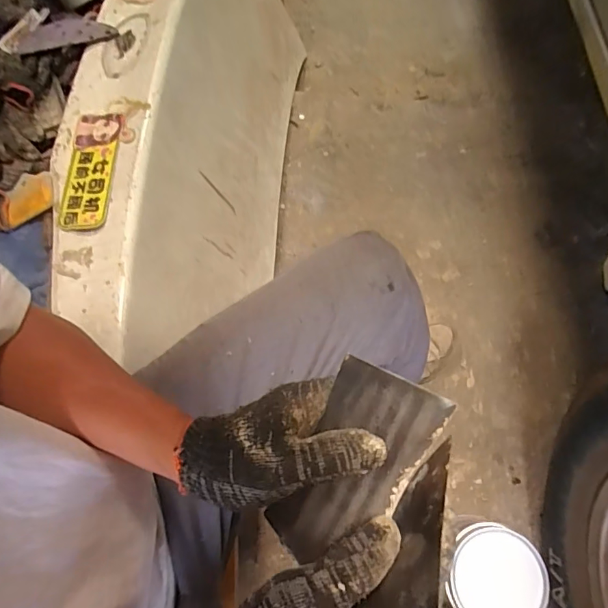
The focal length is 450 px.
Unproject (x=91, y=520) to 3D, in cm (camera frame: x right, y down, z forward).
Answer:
(-14.7, 15.1, 31.1)

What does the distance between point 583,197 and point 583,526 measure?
67.6 cm

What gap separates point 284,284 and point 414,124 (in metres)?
0.810

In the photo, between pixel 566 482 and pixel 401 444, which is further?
pixel 566 482

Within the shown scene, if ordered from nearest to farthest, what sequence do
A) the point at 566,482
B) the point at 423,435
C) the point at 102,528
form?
1. the point at 423,435
2. the point at 102,528
3. the point at 566,482

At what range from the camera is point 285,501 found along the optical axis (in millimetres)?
268

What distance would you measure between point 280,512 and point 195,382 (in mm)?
209

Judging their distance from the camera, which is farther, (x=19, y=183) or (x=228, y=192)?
(x=228, y=192)

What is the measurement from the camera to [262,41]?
94.8cm

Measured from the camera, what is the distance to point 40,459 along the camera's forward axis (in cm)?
28.7

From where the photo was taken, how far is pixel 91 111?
2.076 feet

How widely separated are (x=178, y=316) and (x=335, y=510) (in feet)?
1.451

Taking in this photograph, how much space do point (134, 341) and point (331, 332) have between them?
27.5cm

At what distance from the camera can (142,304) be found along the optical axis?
586 millimetres

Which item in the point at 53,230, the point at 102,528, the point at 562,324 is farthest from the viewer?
the point at 562,324

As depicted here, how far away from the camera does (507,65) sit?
1.122 m

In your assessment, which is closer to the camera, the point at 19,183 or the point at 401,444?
the point at 401,444

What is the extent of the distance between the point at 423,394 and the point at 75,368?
0.802 feet

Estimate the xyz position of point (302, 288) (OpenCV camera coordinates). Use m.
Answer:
(0.000, -0.013, 0.438)

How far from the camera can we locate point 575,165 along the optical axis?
3.197 feet

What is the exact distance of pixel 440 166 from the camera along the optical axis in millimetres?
1044

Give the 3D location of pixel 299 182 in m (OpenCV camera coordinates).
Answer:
(-0.007, -0.270, 1.056)

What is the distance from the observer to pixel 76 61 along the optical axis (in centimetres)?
67.9
